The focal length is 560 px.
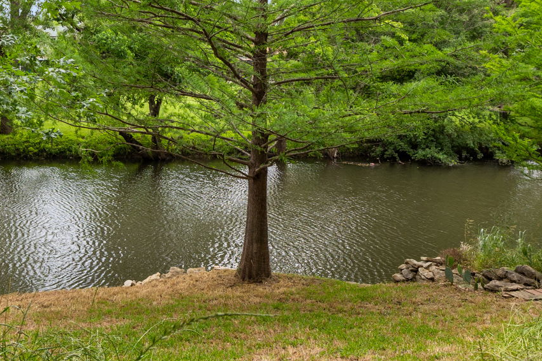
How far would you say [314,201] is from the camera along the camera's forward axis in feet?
52.1

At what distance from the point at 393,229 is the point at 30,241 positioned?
26.4 feet

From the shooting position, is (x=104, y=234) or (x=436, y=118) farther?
(x=104, y=234)

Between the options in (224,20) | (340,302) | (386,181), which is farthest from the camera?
(386,181)

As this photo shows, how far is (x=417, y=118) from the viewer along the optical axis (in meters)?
6.83

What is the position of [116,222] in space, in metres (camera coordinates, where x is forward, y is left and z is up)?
(13.05, 3.69, -0.95)

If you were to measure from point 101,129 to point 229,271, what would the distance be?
11.3 ft

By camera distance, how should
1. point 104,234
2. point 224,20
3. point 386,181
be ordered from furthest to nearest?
point 386,181
point 104,234
point 224,20

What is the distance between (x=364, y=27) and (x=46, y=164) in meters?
14.5

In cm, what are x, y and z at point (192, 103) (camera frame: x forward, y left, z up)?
(804, 117, 115)

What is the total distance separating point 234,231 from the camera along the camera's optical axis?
42.9ft

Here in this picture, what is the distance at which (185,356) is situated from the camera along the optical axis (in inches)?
201

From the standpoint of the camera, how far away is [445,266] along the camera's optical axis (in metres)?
10.2

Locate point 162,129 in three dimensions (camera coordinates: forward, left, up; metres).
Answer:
(7.18, 1.44, 0.68)

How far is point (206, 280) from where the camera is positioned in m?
8.68

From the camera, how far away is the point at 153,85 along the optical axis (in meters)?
6.97

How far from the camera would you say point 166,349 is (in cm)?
542

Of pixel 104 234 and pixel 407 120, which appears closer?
pixel 407 120

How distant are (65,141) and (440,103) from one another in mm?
4723

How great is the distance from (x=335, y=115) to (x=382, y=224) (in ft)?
26.7

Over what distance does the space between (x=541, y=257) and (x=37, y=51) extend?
962cm

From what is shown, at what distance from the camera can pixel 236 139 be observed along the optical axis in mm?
7306
